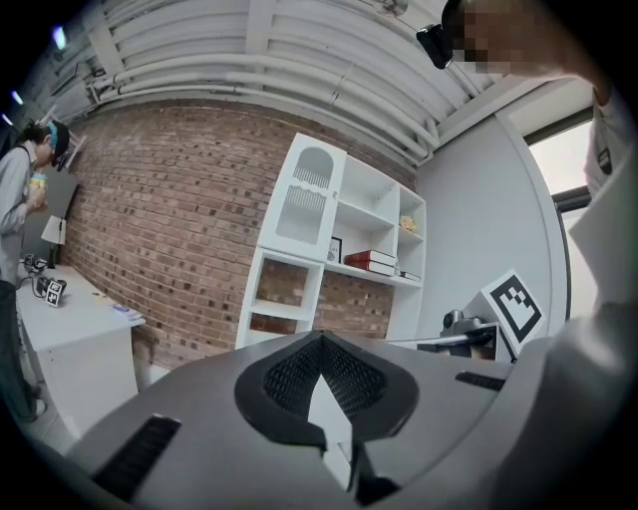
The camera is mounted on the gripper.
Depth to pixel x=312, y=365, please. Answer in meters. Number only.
0.093
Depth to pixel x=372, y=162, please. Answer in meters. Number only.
1.266
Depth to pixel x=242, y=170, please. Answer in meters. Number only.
0.887
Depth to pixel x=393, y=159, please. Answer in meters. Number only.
1.388
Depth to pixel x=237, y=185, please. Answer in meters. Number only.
0.867
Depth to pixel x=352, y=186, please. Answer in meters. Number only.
1.020
